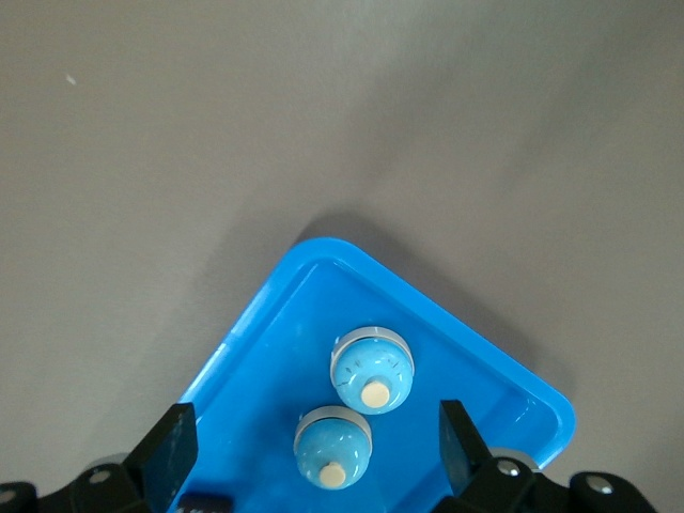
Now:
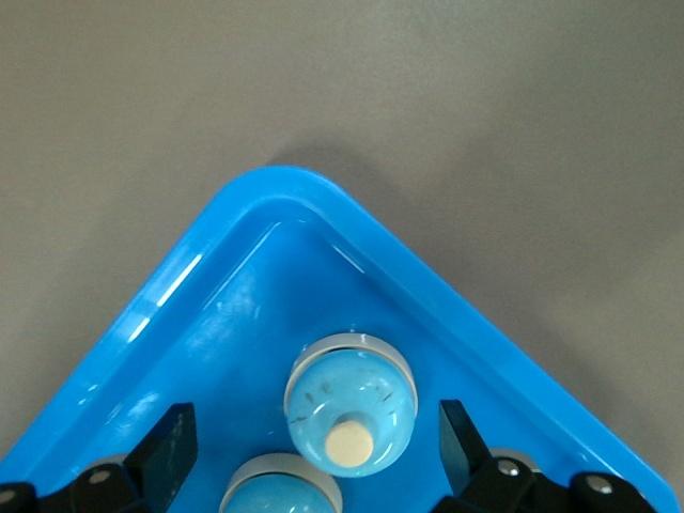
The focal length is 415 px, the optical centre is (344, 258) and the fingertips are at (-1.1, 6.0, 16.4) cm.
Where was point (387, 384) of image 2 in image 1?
[394, 357]
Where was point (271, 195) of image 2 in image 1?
[316, 255]
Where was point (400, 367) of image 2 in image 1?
[400, 344]
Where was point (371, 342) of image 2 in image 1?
[381, 331]
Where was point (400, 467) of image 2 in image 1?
[406, 406]
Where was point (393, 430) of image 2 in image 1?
[400, 384]
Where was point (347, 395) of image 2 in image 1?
[370, 366]
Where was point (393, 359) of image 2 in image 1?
[396, 340]
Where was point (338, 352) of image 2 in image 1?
[362, 340]
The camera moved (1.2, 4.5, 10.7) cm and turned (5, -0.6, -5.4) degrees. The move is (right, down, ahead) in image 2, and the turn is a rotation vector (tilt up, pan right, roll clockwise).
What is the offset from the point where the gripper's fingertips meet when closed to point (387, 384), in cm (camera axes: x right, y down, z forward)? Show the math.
Match in image 1: (394, 357)
Lens distortion: small, but the point shifts too little to triangulate reliably
Depth: about 17.4 cm
Right of the camera = (x - centre x) * depth / focal length = (387 - 344) * 17.4 / 415 = 1.8 cm
Down from the camera = (y - centre y) * depth / focal length = (384 - 258) * 17.4 / 415 = 5.3 cm
Offset = (right, down, depth) - fingertips = (1.8, 5.3, 17.4) - (-1.1, 6.0, 16.4) = (2.9, -0.7, 1.0) cm
Between the fingers? maybe
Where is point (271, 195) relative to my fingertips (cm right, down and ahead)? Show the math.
Match in image 1: (316, 255)
Lens distortion: small
Corrected for the turn = (316, 255) rotated by (-5, 0.6, 5.4) degrees = (319, 289)
Disparity in y = 289 - 195 = 94 px
Pixels from centre = 289 - 258 = 31 px
Depth = (focal length * move down - pixels from centre * move ahead) / disparity = (415 * 4.5 - 31 * 10.7) / 94 = (1867.5 - 331.7) / 94 = 1535.8 / 94 = 16.3 cm
Right of the camera = (x - centre x) * depth / focal length = (271 - 344) * 16.3 / 415 = -2.9 cm
Down from the camera = (y - centre y) * depth / focal length = (195 - 258) * 16.3 / 415 = -2.5 cm
Offset = (right, down, depth) - fingertips = (-2.9, -2.5, 16.3) - (-1.1, 6.0, 16.4) = (-1.8, -8.5, -0.1) cm
Between the fingers? no
